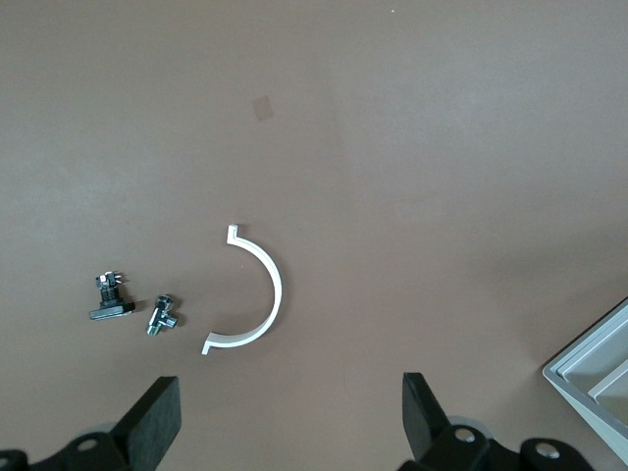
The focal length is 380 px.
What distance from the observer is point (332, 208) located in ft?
1.772

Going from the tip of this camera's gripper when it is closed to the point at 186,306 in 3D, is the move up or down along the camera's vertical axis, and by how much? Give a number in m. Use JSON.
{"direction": "down", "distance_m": 0.037}

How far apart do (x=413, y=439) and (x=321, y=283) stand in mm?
427

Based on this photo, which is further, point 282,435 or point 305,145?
point 282,435

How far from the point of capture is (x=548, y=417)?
0.586 metres

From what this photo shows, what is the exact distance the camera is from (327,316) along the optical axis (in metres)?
0.564

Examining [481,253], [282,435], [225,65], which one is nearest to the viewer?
[225,65]

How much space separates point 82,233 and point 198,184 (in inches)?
7.33

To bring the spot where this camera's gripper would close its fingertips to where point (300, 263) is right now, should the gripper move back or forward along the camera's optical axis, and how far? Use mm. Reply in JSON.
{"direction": "forward", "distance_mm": 388}

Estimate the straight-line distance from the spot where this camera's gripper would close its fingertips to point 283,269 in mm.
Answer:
392

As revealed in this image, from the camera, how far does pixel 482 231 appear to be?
54.4 centimetres

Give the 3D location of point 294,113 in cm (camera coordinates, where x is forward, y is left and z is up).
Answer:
(52.2, 3.0, 17.4)

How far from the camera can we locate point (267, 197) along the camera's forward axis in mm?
539

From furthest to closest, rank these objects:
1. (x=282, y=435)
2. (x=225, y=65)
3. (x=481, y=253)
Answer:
(x=282, y=435)
(x=481, y=253)
(x=225, y=65)

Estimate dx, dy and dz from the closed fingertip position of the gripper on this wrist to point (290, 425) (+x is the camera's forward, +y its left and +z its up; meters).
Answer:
(0.426, 0.030, -0.227)

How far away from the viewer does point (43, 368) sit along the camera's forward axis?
57.9 centimetres

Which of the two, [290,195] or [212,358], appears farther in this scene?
[212,358]

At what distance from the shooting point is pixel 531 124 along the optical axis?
522 mm

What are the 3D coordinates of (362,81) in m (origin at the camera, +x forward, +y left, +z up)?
(0.515, -0.062, 0.215)

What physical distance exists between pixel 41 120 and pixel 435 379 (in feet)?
2.237

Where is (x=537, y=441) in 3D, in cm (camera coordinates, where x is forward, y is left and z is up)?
(9.9, -5.8, -5.3)

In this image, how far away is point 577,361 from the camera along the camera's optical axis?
1.784 feet

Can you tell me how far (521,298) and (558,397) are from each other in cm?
17.3

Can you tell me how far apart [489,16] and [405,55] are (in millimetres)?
121

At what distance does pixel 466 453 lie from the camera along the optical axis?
0.316 feet

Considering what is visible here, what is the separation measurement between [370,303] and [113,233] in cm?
38.8

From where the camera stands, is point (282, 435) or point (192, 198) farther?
point (282, 435)
